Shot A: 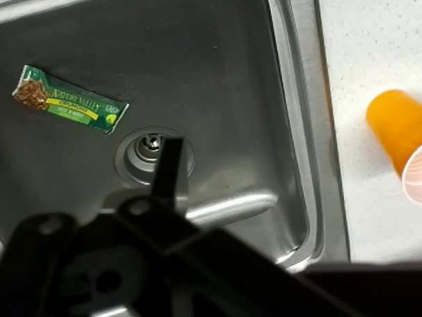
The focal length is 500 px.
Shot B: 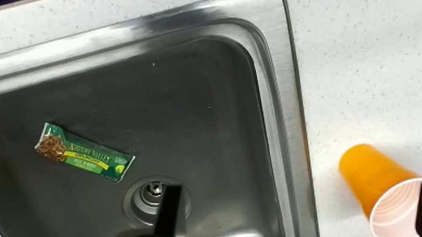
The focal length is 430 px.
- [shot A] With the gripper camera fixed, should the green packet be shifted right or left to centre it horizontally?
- right
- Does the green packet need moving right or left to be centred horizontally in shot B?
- right
